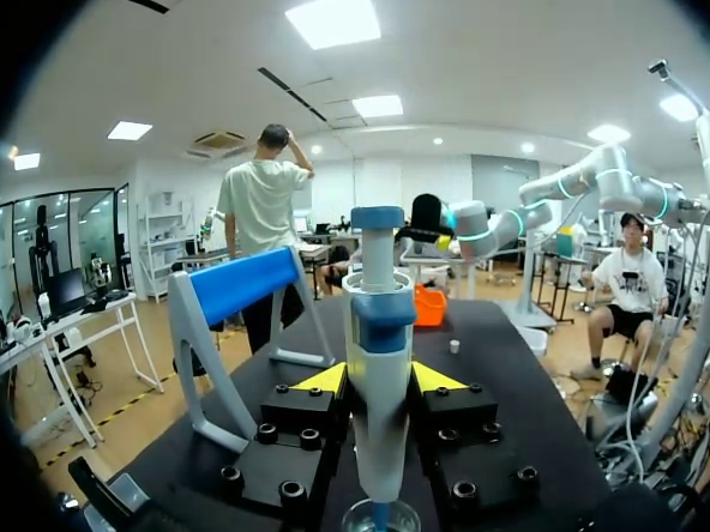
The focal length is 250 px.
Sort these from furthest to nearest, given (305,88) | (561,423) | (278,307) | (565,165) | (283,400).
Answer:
(565,165) → (305,88) → (278,307) → (561,423) → (283,400)

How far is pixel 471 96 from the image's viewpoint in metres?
2.41

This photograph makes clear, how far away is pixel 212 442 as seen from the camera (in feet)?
0.94

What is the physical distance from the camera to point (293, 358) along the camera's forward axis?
0.55 meters

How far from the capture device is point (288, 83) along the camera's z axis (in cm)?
216.6

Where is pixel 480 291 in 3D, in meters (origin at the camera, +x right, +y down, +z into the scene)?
(1.836, 0.380, 3.418)

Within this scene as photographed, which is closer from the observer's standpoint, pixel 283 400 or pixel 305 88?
pixel 283 400

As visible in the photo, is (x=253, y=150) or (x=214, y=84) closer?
(x=214, y=84)

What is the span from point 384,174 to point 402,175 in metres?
0.40

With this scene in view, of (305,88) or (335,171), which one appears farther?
(335,171)

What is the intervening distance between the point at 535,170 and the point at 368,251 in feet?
21.22

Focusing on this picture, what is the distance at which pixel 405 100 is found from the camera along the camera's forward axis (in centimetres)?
275.6

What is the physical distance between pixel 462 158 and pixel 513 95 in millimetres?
2915

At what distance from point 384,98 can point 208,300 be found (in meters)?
3.21

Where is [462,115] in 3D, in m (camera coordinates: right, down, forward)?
(1.538, -2.257, 3.059)

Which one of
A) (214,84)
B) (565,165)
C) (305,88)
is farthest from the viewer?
(565,165)

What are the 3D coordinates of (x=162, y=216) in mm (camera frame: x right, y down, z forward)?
(-3483, -894, 3554)

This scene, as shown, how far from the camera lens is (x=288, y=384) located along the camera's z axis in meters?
0.47

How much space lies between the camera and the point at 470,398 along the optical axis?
6.6 cm

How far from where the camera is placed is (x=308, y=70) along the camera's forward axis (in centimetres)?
195.1

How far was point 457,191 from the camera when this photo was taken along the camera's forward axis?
5.12 meters

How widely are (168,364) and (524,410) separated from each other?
2.47m
